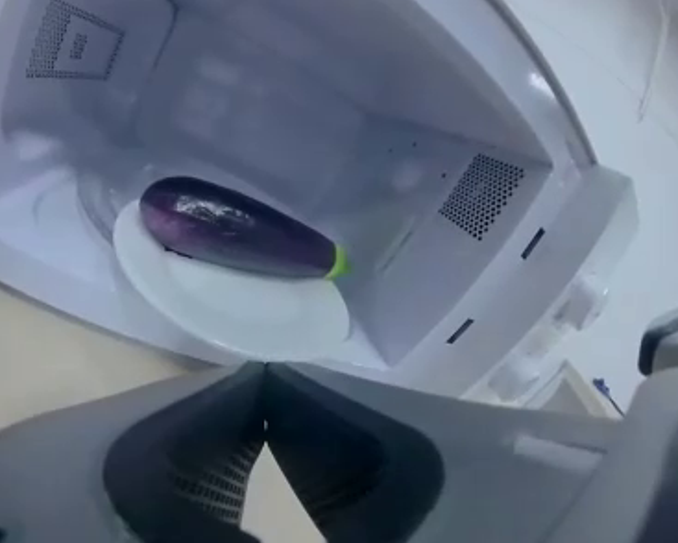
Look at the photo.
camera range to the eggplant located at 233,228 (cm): 13
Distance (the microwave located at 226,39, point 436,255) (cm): 31
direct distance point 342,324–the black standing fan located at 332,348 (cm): Black standing fan not found.
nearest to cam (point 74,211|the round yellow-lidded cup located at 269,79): Not visible.
